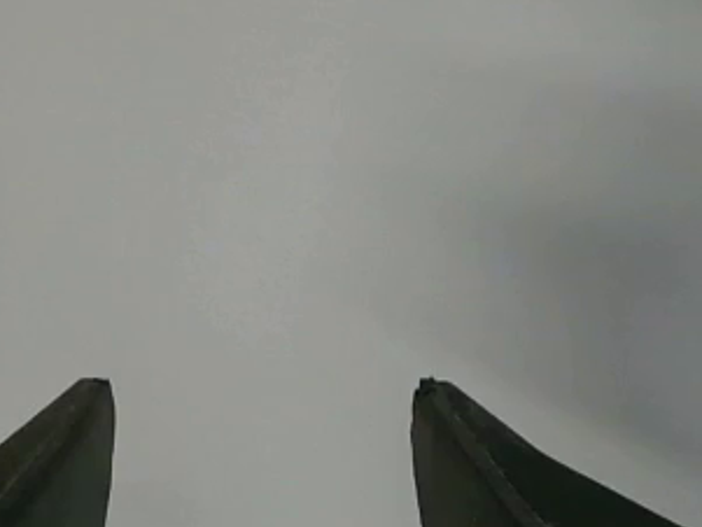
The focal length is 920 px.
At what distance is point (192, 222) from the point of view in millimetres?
403

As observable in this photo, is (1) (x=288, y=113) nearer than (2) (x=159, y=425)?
Yes

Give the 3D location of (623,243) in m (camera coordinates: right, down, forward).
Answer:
(0.080, -0.006, 0.278)

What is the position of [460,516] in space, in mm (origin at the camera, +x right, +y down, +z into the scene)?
(13, 30, 111)

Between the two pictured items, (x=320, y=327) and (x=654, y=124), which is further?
(x=320, y=327)

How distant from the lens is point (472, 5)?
0.982 ft

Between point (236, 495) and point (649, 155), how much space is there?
0.238 meters

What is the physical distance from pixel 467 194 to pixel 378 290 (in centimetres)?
5.3

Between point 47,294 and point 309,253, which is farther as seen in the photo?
point 47,294

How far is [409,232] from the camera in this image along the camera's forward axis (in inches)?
12.91

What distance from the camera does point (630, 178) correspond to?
274 millimetres

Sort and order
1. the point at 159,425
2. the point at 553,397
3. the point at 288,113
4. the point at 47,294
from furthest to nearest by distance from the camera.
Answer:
the point at 47,294, the point at 159,425, the point at 288,113, the point at 553,397

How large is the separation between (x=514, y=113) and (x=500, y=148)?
0.012 m

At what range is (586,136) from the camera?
28.1 cm

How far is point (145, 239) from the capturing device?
1.396 ft

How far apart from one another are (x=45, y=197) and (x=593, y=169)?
0.306m

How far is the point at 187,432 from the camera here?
1.396 feet

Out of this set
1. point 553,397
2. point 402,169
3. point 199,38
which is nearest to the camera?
point 553,397

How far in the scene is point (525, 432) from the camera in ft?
1.014

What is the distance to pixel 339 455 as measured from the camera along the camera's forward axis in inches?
14.36

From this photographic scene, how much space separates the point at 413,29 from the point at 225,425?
0.195 m

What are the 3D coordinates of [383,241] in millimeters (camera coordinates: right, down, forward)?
(11, -8, 335)

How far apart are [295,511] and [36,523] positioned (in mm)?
302
